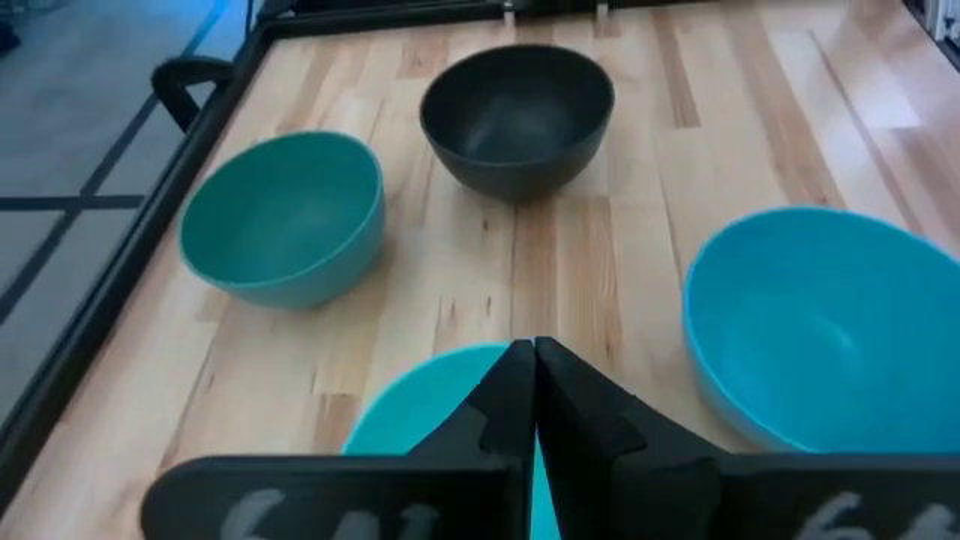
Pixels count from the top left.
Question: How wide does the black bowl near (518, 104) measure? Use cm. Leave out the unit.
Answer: 14.6

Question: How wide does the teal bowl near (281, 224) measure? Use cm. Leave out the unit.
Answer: 14.7

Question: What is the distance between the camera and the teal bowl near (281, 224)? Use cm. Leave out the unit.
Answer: 40.5

